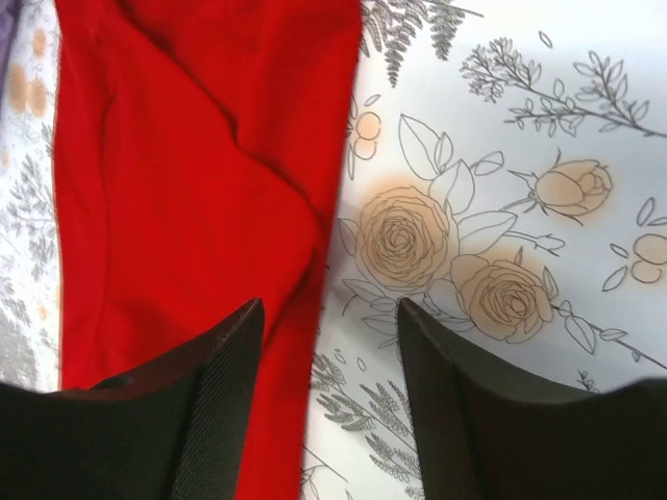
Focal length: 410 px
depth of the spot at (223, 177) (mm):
186
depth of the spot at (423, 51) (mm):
138
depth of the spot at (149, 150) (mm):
214
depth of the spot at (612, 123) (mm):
111
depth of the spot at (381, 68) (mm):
148
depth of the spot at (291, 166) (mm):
168
